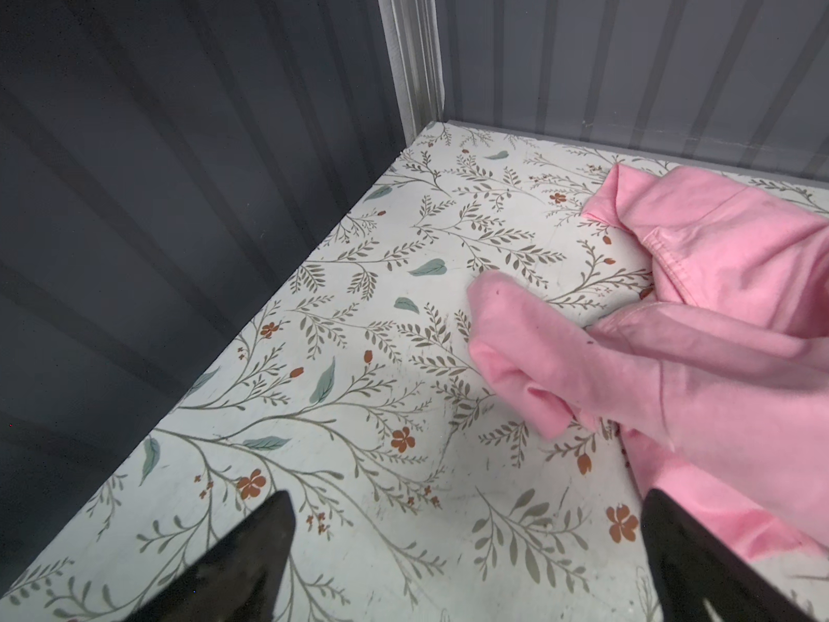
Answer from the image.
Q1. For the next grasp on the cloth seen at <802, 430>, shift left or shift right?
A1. right

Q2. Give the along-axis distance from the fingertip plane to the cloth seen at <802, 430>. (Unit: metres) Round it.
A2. 0.03 m

